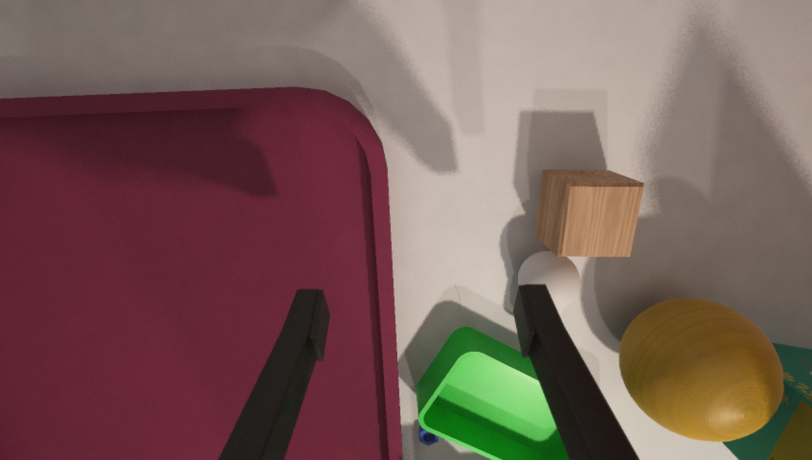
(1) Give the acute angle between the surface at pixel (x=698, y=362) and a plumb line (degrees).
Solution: 40
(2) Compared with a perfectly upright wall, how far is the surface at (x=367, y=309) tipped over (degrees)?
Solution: 90
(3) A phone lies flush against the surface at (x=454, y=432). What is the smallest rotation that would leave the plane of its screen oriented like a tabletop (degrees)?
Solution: 89
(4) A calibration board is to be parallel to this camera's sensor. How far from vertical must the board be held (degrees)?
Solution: 72
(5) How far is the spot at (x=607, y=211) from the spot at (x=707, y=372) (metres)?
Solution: 0.07
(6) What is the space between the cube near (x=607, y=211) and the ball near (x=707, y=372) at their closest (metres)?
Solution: 0.03
